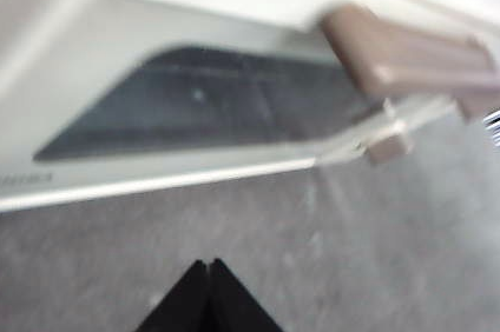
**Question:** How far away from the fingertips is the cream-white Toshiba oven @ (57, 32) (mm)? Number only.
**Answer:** 66

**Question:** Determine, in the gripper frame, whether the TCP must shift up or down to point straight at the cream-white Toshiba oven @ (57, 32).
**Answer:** up

